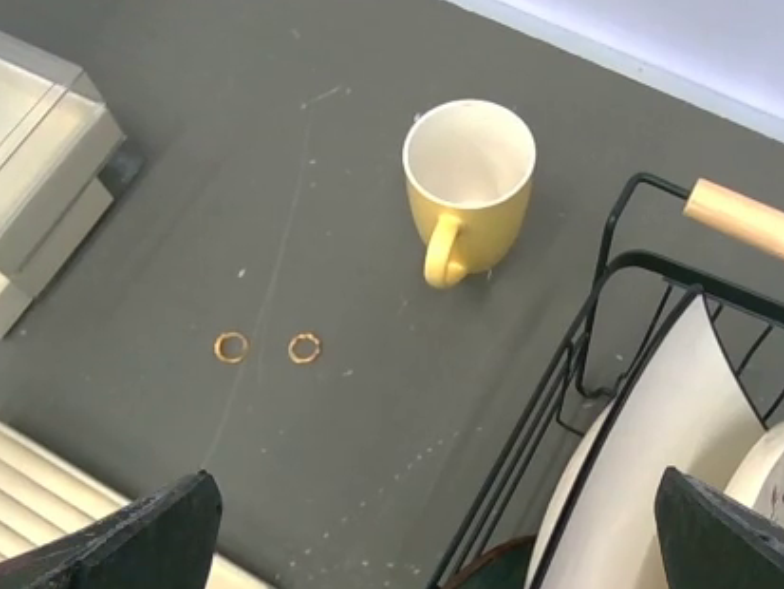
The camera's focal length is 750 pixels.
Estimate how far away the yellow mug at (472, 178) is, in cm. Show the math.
Real size ≈ 11.1 cm
Edges: (461, 102), (486, 271)
Size in pixels = √((486 - 461)² + (271 - 102)²) = 171 px
Distance from the camera = focal length × real size / size in pixels = 750 × 11.1 / 171 = 48.7 cm
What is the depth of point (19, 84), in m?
0.529
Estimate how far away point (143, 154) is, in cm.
58.0
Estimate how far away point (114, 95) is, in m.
0.600
